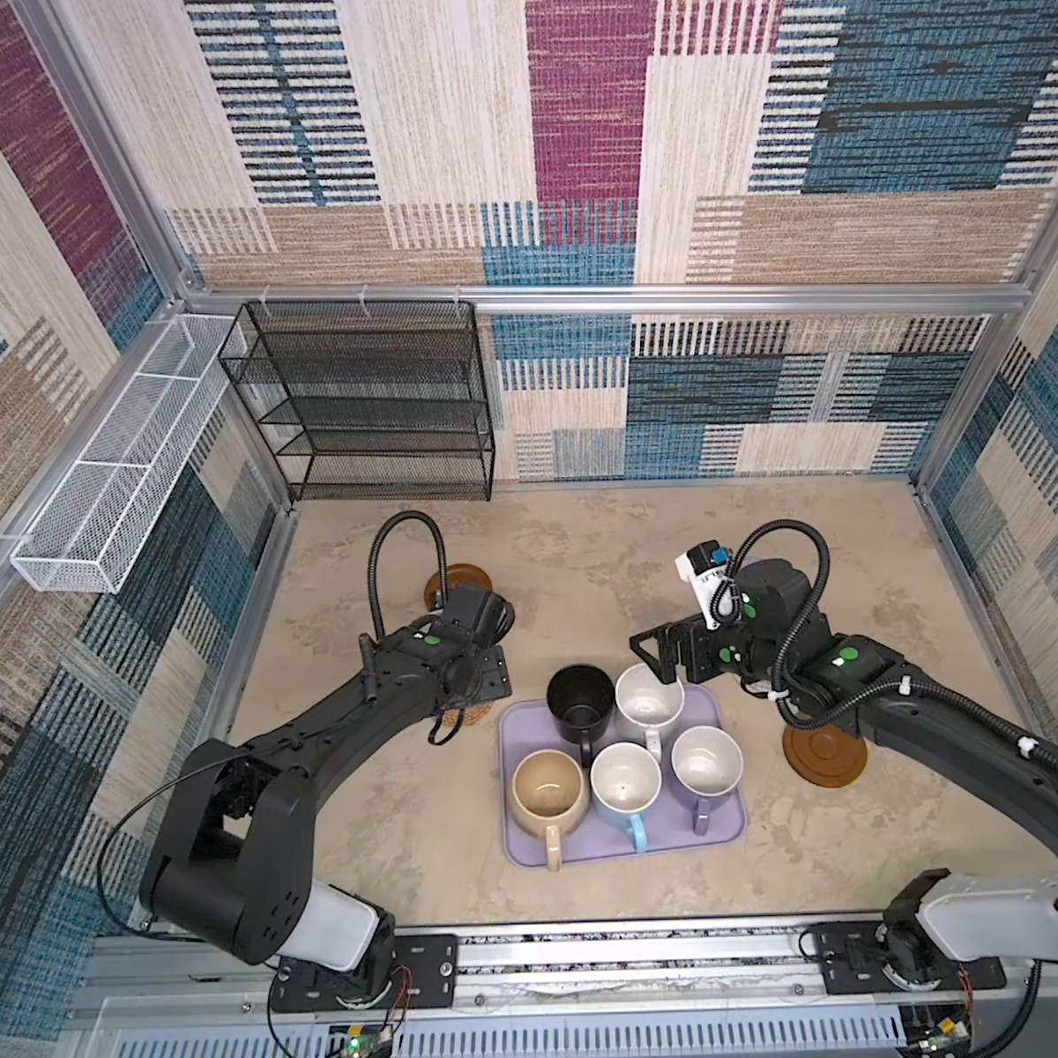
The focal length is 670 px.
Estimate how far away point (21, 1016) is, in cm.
67.4
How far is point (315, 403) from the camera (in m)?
1.12
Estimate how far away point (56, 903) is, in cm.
72.4
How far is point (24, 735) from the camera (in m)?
0.69
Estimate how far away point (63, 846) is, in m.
0.73
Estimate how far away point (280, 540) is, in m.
1.20
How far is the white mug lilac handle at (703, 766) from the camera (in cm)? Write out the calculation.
Real size: about 10.6 cm
Opposite edges: (681, 803), (725, 729)
Apparent size = sqrt((725 - 681)^2 + (803 - 729)^2) = 86 px
Distance from the camera = focal length * real size / apparent size = 670 * 10.6 / 86 = 82.6 cm
